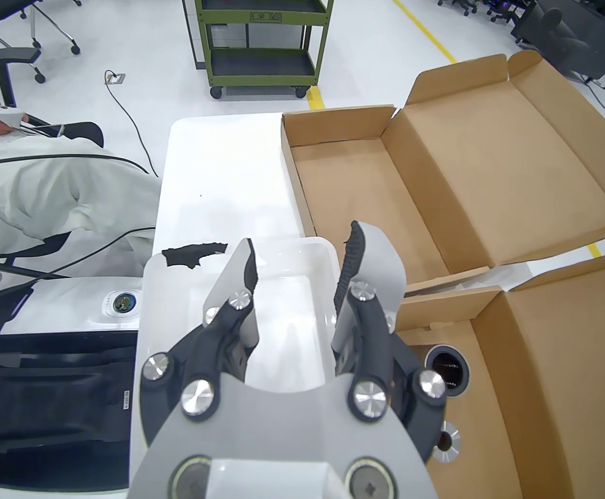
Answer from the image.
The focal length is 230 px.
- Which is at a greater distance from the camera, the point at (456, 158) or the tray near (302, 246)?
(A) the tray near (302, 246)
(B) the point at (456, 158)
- (B) the point at (456, 158)
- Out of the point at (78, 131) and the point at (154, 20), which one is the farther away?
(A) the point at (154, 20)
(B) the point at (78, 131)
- (A) the point at (154, 20)
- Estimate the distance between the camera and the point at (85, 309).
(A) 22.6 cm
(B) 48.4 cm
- (B) 48.4 cm
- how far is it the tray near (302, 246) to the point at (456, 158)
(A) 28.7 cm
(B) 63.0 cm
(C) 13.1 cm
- (A) 28.7 cm
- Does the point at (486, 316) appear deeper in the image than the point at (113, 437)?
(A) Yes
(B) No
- (B) No
